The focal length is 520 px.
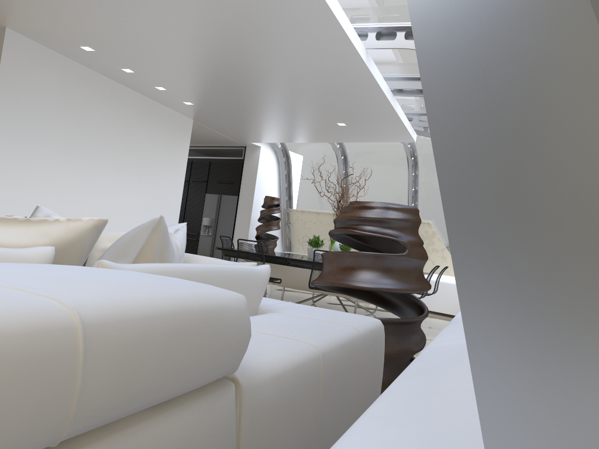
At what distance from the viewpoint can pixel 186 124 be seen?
30.1 feet

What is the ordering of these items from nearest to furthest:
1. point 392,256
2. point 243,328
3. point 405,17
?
1. point 243,328
2. point 392,256
3. point 405,17

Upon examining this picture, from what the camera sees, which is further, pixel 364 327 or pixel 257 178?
pixel 257 178

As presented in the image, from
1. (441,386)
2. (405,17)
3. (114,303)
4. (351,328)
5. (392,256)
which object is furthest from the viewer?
(405,17)

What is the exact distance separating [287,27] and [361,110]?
2.65 m

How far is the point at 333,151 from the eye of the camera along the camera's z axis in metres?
10.9

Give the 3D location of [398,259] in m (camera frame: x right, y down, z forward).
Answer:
(0.51, 0.18, 2.66)

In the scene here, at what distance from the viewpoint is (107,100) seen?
734 cm

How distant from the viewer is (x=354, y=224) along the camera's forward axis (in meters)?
2.77

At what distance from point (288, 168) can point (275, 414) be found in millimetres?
10791

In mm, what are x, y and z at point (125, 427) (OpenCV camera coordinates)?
(-236, 275, 704)

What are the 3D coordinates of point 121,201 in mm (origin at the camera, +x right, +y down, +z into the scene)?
(-2684, -349, 7843)

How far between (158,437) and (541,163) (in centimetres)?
63

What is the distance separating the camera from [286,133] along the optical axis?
370 inches

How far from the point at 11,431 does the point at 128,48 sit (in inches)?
241

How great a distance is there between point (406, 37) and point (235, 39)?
1.73 metres

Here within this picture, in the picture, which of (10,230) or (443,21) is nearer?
(443,21)

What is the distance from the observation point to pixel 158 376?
2.37 ft

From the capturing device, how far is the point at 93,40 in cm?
581

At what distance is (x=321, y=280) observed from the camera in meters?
2.77

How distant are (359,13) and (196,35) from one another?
1642 mm

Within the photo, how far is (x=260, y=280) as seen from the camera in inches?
74.2

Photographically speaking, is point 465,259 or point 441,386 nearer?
point 465,259
